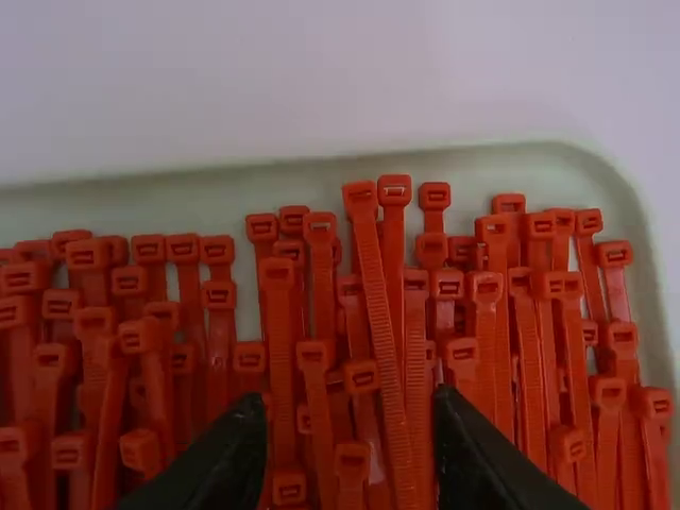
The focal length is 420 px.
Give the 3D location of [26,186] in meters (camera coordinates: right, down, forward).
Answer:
(-0.090, -0.020, 0.114)

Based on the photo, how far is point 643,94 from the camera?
5.84 inches

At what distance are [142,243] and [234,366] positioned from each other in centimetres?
4.3

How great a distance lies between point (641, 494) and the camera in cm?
12.3

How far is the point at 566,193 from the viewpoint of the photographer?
0.444 feet

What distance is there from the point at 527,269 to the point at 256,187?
0.085 m

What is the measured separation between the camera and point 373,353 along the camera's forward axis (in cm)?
11.4

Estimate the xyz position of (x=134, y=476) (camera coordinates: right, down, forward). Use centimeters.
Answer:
(-5.6, 5.7, 10.7)

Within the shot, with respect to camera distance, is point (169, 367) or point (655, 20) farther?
point (655, 20)

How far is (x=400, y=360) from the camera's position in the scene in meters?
0.112

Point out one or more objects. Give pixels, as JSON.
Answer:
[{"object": "red cable ties", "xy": [158, 307]}]

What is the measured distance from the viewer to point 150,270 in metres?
0.118

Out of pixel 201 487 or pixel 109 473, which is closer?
pixel 201 487

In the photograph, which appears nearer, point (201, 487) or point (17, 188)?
point (201, 487)

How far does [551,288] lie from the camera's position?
0.394ft

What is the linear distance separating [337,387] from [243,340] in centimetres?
3.0

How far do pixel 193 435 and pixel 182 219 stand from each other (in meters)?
0.061

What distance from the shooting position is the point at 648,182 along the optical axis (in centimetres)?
14.4
